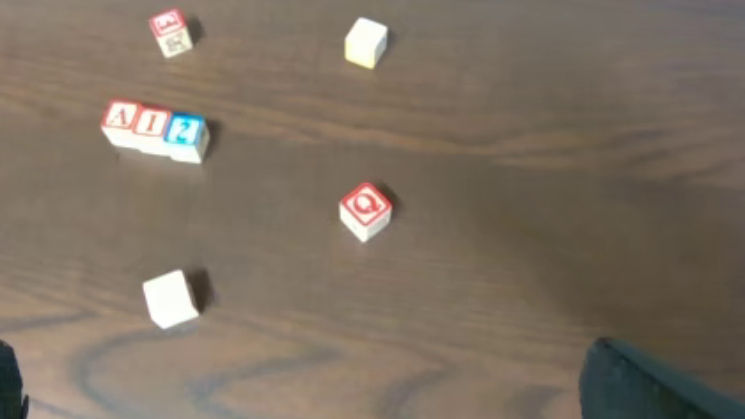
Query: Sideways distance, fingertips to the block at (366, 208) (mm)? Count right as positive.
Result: 56
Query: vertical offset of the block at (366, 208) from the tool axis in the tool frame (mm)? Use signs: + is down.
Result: 142
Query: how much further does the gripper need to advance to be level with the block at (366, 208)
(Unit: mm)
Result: 329
